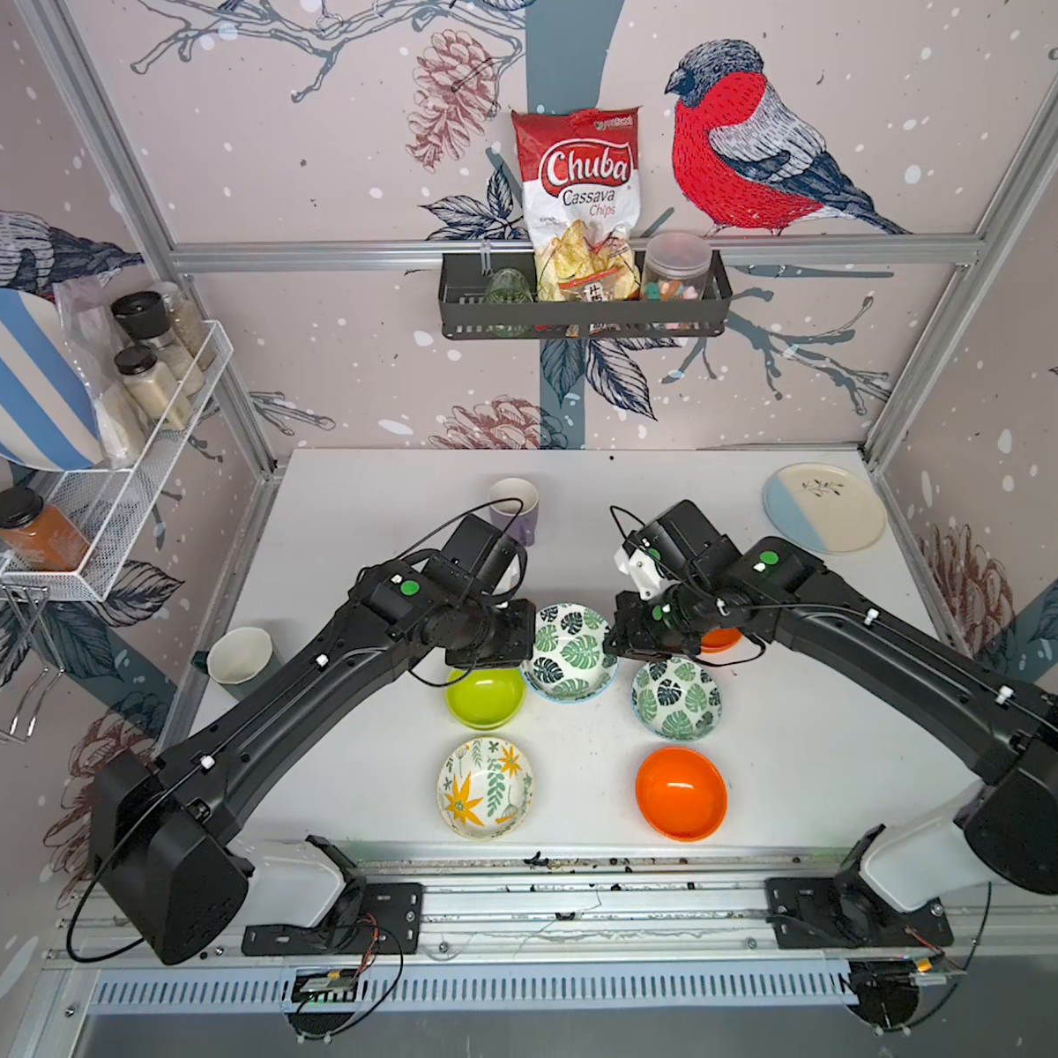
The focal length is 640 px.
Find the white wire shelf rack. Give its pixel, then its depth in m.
(100, 501), 0.757 m
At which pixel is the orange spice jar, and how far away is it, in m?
(32, 535), 0.619 m
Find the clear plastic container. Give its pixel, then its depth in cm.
(677, 262), 83.0 cm
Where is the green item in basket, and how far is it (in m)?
(499, 291), 0.934 m
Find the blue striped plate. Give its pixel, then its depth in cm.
(7, 361), 68.0 cm
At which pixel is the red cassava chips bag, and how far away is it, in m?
(580, 170), 0.804 m
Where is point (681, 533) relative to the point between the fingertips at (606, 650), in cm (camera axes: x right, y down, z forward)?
5.3, -14.6, -16.7
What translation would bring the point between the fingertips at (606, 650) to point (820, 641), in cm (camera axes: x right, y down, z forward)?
14.6, -6.3, -25.4
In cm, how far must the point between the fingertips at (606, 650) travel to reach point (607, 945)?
33.2
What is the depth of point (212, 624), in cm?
106.5
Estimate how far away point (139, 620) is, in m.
0.91
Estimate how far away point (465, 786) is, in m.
0.83
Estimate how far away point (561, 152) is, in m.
0.79
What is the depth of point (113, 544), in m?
0.71
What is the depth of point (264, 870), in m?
0.51
